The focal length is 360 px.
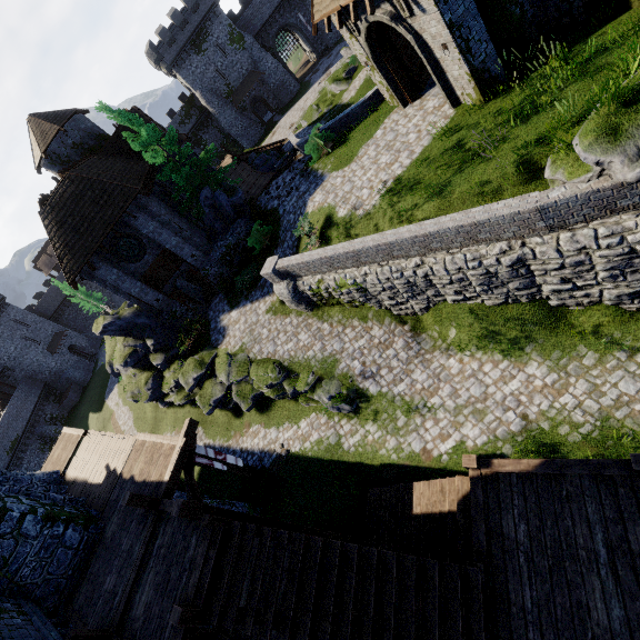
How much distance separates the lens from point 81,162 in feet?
75.2

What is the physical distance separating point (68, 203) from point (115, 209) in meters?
2.77

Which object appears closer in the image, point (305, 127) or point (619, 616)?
point (619, 616)

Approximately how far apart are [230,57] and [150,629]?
5965 cm

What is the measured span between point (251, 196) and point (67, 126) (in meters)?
16.0

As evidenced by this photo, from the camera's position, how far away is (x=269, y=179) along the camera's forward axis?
79.4ft

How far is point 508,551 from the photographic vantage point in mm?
6874

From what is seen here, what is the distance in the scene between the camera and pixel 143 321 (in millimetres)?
23483

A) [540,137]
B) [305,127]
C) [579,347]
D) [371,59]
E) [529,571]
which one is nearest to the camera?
[529,571]

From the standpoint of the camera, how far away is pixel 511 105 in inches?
416

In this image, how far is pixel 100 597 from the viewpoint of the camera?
10.2m

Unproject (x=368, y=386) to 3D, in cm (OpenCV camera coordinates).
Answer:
(198, 270, 1459)

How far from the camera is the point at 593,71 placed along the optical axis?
28.9 ft

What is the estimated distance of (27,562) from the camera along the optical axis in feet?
36.0

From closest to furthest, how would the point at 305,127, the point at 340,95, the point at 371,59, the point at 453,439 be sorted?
1. the point at 453,439
2. the point at 371,59
3. the point at 340,95
4. the point at 305,127

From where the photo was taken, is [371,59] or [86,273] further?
[86,273]

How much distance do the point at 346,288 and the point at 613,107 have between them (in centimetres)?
972

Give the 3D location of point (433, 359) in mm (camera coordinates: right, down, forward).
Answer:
(4350, 1502, 13587)

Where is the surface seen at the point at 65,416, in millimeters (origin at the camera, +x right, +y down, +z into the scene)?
(-35063, 13205, 49284)

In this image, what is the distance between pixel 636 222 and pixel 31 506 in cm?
1904

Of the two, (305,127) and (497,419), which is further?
(305,127)

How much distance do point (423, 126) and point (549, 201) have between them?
290 inches

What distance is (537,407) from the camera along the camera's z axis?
10.5m
